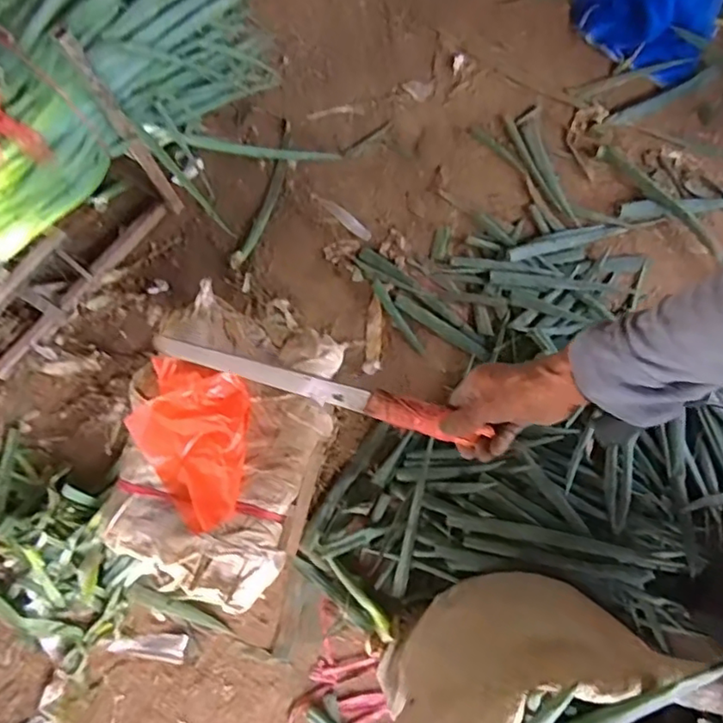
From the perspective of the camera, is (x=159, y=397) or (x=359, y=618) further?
(x=359, y=618)

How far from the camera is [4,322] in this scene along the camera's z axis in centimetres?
117.9

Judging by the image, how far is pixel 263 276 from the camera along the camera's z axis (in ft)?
4.012

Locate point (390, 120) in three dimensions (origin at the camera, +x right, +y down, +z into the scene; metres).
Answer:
(0.065, -0.542, 1.307)

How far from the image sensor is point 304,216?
1.270 meters

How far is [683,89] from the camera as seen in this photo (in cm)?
123.3

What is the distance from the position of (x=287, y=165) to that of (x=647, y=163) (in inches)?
29.96

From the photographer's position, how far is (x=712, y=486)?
101.7cm

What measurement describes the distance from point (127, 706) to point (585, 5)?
1.677m

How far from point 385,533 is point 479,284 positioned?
0.522 m

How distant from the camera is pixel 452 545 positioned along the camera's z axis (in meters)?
0.971

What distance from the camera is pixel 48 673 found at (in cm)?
100.1

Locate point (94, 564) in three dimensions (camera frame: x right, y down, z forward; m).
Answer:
(-0.475, 0.360, 1.033)

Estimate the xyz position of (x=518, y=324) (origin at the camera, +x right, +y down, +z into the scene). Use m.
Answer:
(0.309, -0.074, 1.143)

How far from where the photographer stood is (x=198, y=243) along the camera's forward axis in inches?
49.59

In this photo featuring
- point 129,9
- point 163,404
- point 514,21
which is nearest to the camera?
point 163,404

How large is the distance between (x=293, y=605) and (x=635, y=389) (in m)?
0.790

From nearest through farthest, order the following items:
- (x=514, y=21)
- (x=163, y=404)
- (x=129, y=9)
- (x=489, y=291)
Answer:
(x=163, y=404) < (x=129, y=9) < (x=489, y=291) < (x=514, y=21)

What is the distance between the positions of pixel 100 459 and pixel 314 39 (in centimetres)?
106.2

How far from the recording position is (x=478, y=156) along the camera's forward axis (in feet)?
4.168

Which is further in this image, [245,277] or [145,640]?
[245,277]

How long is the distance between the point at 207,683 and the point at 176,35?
1.144 meters

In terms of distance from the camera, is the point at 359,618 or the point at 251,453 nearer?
the point at 251,453
